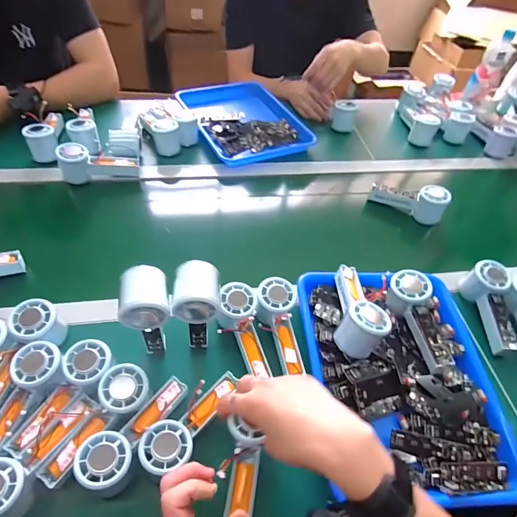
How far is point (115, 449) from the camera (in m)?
0.396
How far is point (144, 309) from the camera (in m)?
0.441
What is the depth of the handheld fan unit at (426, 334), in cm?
52.2
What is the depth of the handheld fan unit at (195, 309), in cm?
47.8
